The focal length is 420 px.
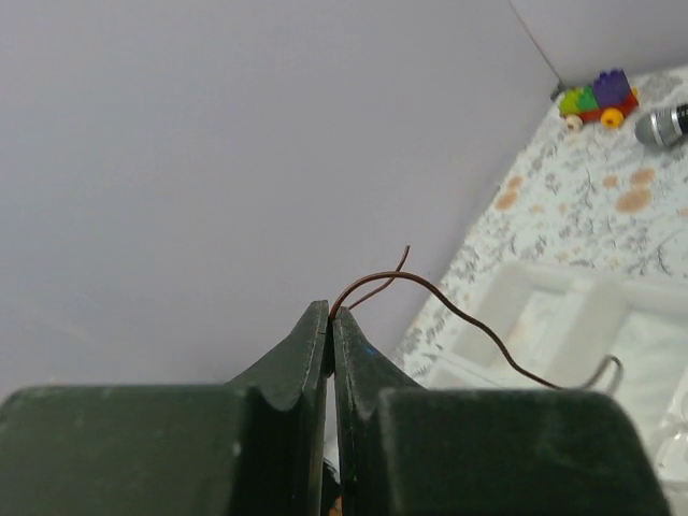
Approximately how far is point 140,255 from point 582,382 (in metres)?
0.530

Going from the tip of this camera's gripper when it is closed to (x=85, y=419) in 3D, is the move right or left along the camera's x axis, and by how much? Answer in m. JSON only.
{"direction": "left", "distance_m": 0.018}

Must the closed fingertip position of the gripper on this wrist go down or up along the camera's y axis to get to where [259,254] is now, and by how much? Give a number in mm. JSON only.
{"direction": "up", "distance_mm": 29}

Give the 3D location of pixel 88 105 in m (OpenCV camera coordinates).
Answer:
(-0.286, -0.181, 0.483)

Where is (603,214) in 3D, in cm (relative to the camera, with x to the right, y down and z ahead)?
(35.8, -6.3, 55.8)

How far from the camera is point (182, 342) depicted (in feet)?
1.862

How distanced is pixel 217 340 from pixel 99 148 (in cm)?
28.5

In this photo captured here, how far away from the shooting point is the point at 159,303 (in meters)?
0.548

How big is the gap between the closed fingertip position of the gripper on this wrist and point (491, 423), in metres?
0.118

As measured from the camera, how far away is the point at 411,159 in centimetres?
68.5

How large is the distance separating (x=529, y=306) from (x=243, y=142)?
44.0 cm

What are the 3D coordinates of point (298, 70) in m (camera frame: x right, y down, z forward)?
(-0.052, -0.267, 0.585)

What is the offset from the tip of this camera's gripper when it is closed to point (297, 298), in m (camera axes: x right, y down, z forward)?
(-0.056, 0.036, 0.482)

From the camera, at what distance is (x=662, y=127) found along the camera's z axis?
0.525m

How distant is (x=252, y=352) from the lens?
0.612 m

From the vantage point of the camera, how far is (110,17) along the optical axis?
18.90 inches

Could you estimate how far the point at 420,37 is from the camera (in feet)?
2.170

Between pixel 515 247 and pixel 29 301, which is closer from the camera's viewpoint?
pixel 29 301

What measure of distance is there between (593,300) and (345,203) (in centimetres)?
35.4

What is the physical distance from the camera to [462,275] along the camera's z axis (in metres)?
0.688

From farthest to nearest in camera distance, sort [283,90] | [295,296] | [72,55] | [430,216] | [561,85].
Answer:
1. [561,85]
2. [430,216]
3. [295,296]
4. [283,90]
5. [72,55]

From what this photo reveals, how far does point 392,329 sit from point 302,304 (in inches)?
6.70

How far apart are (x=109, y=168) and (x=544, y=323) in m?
0.566

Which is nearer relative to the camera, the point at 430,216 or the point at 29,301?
the point at 29,301

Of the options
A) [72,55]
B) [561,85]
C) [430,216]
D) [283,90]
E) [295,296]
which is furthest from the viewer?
[561,85]

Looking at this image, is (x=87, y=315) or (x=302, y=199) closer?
(x=87, y=315)

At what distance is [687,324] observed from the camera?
41.1 cm
